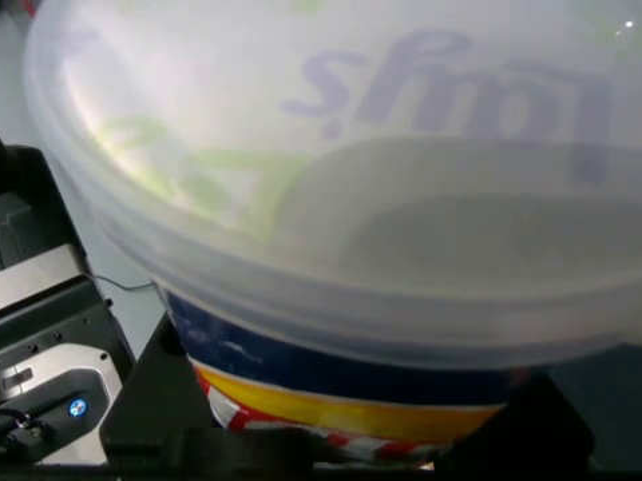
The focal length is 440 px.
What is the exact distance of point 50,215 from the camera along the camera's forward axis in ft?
1.610

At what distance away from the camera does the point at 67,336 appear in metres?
0.435

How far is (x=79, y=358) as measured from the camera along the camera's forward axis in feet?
1.358

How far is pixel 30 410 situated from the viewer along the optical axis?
1.277 feet

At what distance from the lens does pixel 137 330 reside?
4.096 ft

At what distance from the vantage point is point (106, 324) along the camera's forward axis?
0.447m

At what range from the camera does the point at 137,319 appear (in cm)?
126.5

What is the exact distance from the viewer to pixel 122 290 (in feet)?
4.326

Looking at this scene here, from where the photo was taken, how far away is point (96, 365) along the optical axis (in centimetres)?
41.2

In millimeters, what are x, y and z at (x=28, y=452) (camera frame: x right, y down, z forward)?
(-266, 194, 378)

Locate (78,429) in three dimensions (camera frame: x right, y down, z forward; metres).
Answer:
(-0.228, 0.178, 0.393)

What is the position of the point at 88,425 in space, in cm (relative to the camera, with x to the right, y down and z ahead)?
(-21.9, 17.5, 39.5)
